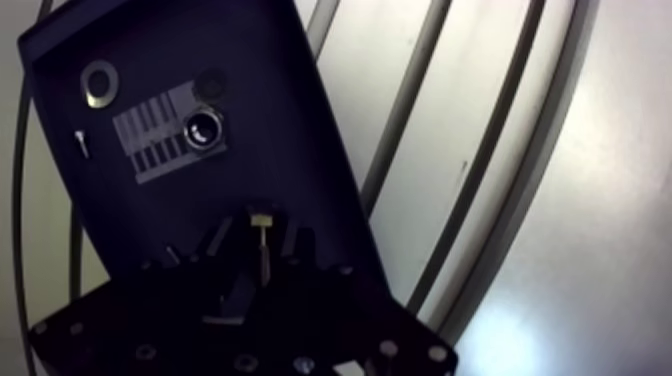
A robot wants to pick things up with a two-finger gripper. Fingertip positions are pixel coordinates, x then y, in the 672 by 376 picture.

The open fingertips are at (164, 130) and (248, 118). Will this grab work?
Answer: Yes

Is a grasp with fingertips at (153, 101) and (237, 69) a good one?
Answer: No

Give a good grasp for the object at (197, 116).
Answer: [[186, 88], [228, 172]]

